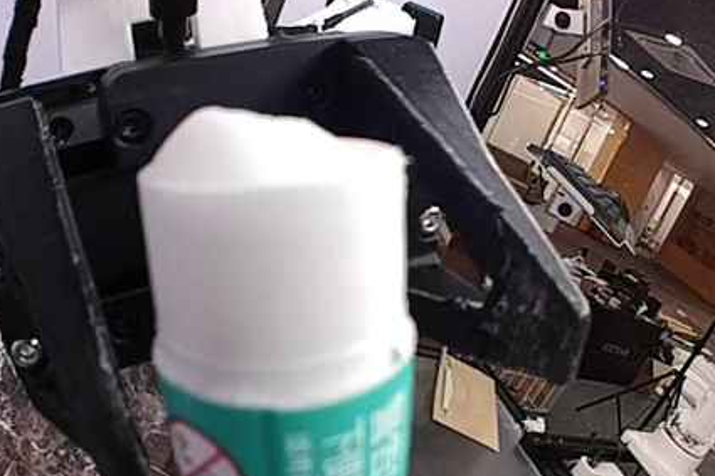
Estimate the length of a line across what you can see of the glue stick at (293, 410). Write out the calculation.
Actual size ≈ 2.0 cm
Edge pixels: (170, 417), (411, 404)
Size in the image = √((411 - 170)² + (417 - 404)²) = 241 px
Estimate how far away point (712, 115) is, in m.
4.43
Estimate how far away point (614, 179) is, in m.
4.92
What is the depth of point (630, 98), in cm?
467.8
